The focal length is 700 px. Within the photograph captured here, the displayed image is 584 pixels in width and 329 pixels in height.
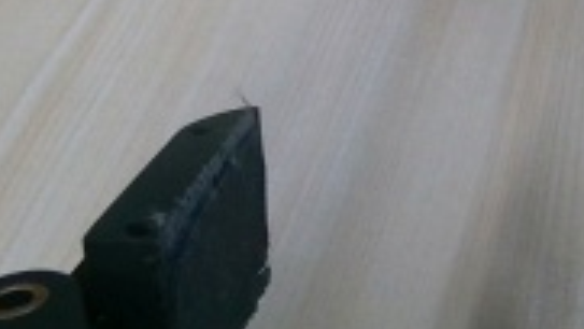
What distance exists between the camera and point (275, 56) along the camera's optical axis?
19.5 centimetres

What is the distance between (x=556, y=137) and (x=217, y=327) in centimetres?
11.5

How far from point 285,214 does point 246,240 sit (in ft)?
0.250

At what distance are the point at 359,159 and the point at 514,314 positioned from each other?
0.053m

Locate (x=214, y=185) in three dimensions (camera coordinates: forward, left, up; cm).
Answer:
(8.6, 0.9, -0.2)

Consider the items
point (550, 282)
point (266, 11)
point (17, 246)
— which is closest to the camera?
point (550, 282)

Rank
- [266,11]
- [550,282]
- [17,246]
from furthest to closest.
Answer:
[266,11] > [17,246] > [550,282]

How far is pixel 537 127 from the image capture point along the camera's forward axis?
17.2 cm

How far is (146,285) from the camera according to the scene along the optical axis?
7.4 cm

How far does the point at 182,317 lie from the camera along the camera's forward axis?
76mm

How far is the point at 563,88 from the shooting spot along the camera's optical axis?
0.176 metres

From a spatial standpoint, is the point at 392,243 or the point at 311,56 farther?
the point at 311,56

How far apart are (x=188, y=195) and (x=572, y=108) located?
12.5 centimetres

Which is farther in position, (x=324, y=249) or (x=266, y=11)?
(x=266, y=11)

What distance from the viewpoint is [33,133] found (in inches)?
7.72

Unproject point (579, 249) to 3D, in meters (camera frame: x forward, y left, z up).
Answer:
(0.156, -0.067, -0.020)

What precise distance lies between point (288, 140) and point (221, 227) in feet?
0.318

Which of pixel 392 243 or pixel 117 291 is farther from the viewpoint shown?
pixel 392 243

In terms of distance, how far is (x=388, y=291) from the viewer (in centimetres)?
16.0

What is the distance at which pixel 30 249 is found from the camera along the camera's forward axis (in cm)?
18.1

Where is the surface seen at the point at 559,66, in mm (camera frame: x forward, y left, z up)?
(179, -72, 26)

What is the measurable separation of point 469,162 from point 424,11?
50mm

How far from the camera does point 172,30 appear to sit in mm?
205
